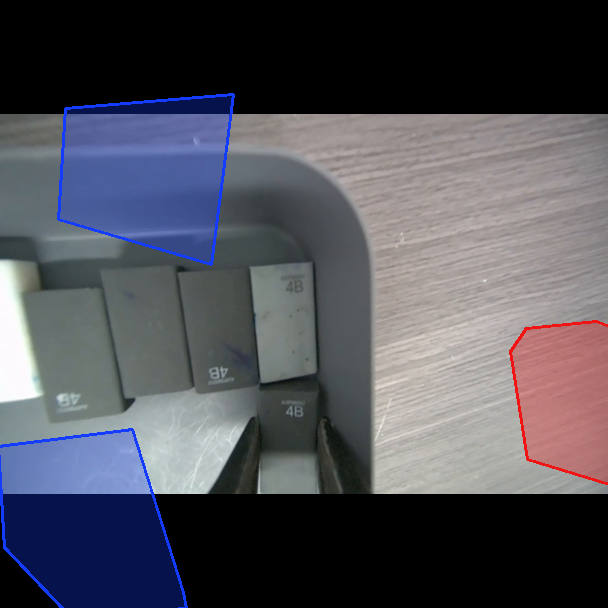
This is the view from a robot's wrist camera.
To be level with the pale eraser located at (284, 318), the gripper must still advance 0.4 inches.
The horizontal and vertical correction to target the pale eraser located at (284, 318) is 0.2 inches to the left and 1.8 inches up.
